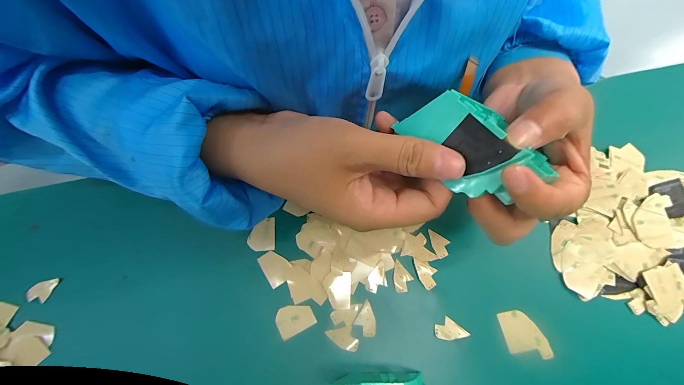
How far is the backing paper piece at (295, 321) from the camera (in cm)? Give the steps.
Edges: (276, 327), (312, 310)
Real size: about 3.2 cm
Apparent size = sqrt((312 - 276)^2 + (327 - 310)^2) = 40 px
Focal length: about 300 px
Depth = focal length * real size / apparent size = 300 * 3.2 / 40 = 24.0 cm
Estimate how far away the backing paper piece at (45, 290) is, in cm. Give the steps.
Edges: (27, 301), (60, 279)
Real size: about 3.3 cm
Apparent size = sqrt((60 - 27)^2 + (301 - 279)^2) = 40 px
Depth = focal length * real size / apparent size = 300 * 3.3 / 40 = 24.8 cm
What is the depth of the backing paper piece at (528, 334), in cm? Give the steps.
Edges: (497, 314), (553, 357)
Real size: about 5.6 cm
Apparent size = sqrt((553 - 497)^2 + (357 - 314)^2) = 71 px
Depth = focal length * real size / apparent size = 300 * 5.6 / 71 = 23.7 cm
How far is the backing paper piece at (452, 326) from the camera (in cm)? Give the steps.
Edges: (434, 333), (470, 334)
Real size: about 2.9 cm
Apparent size = sqrt((470 - 434)^2 + (334 - 333)^2) = 36 px
Depth = focal length * real size / apparent size = 300 * 2.9 / 36 = 24.2 cm
